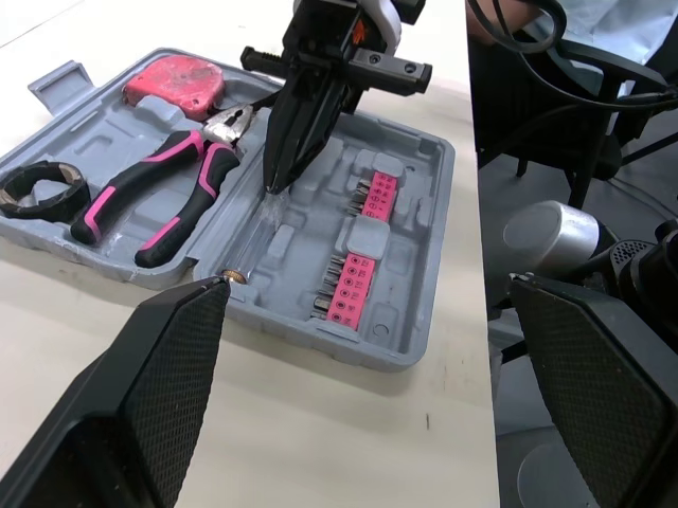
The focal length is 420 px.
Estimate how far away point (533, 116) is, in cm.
94.6
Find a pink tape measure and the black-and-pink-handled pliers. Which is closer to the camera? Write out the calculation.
Pink tape measure: at (175, 87), depth ≈ 29.4 cm
Black-and-pink-handled pliers: at (194, 210), depth ≈ 23.0 cm
Comparison: 23.0 < 29.4
Closer to the camera: black-and-pink-handled pliers
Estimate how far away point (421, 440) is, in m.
0.188
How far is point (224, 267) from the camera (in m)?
0.212
